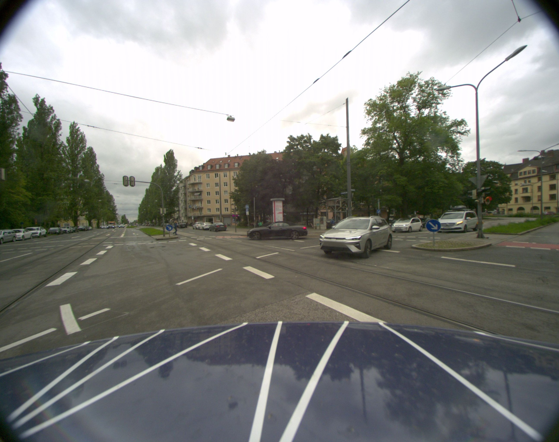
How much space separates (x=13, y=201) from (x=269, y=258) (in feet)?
195

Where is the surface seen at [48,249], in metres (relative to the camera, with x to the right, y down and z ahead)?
(-16.31, 1.86, 13.78)

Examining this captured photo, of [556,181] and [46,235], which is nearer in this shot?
[46,235]

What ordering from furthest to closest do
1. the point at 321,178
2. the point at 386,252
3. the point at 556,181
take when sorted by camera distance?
the point at 556,181
the point at 321,178
the point at 386,252

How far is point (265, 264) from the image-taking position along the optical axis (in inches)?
280

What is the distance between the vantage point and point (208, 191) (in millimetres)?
64221

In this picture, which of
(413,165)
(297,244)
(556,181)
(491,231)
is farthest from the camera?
(556,181)

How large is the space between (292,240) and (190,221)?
218ft

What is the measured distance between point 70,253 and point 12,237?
19.6 metres

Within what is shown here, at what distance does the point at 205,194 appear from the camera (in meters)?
64.3

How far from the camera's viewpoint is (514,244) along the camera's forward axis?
9.84 metres

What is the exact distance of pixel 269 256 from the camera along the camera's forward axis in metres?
8.60

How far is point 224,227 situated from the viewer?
96.5ft

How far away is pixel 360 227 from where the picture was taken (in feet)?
30.7

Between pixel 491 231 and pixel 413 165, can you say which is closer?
pixel 491 231

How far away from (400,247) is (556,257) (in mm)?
4807

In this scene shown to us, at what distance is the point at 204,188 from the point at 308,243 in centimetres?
5974

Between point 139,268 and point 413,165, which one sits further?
point 413,165

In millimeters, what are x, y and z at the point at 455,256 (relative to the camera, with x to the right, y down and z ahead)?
(6716, 1274, 7532)

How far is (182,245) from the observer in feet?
44.0

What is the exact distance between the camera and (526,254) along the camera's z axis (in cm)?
738

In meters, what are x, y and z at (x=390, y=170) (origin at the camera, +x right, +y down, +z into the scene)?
(17.92, -8.55, 32.01)

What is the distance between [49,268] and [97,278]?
11.5 ft
